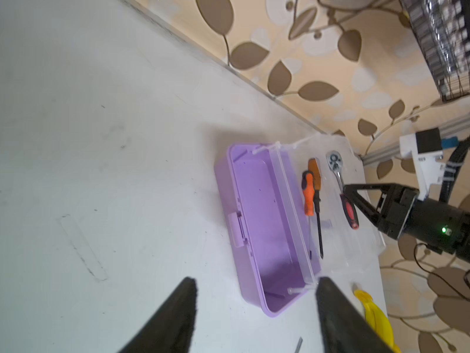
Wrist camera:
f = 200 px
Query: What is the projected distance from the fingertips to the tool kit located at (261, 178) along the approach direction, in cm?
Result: around 34.2 centimetres
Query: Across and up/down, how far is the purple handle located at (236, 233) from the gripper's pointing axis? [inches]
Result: left 1.2 inches, down 4.6 inches
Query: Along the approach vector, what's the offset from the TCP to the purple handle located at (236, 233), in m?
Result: around 0.170 metres
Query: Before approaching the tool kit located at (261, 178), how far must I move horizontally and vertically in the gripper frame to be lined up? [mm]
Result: right 14 millimetres, down 119 millimetres
